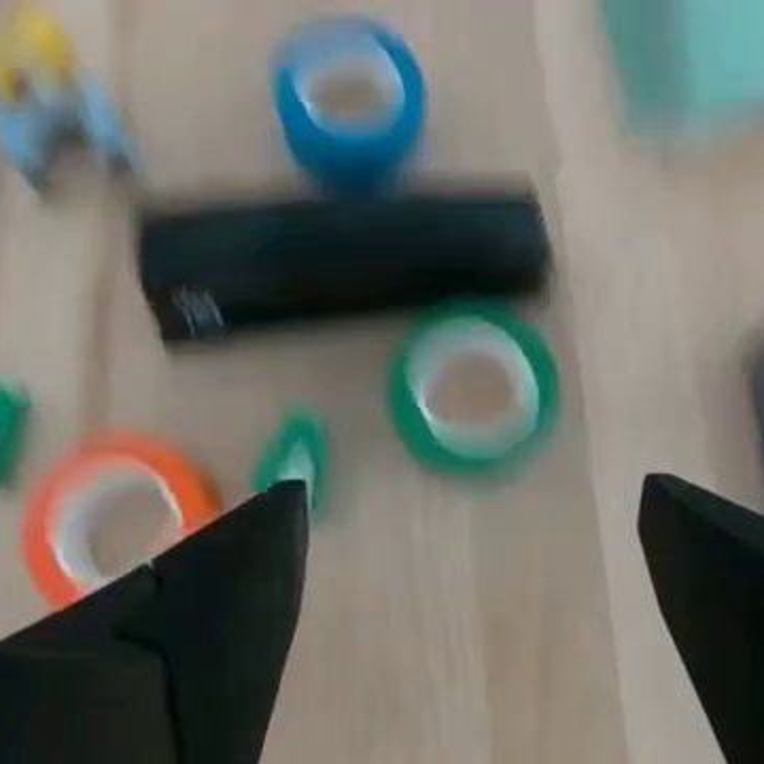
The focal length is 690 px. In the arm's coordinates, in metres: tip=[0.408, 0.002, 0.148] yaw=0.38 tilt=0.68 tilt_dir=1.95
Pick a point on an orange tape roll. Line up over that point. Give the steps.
Orange tape roll: at (122, 463)
Going straight down, the gripper lands at: (431, 566)
Offset right in the image ≈ -0.106 m
Offset up in the image ≈ 0.032 m
Image right, in the arm's axes = (cos(yaw), sin(yaw)) = (cos(0.38), sin(0.38)) = (0.929, 0.371)
Image up, in the arm's axes = (-sin(yaw), cos(yaw)) = (-0.371, 0.929)
Move = offset right · image right + offset up · image up = -0.106 · (0.929, 0.371) + 0.032 · (-0.371, 0.929) = (-0.110, -0.010) m
New position = tip + move = (0.408, 0.002) + (-0.110, -0.010) = (0.298, -0.008) m
Length of the move = √((-0.110)² + (-0.010)²) = 0.110 m
Already lined up (within 0.02 m)? 0.110 ≥ 0.02, so no
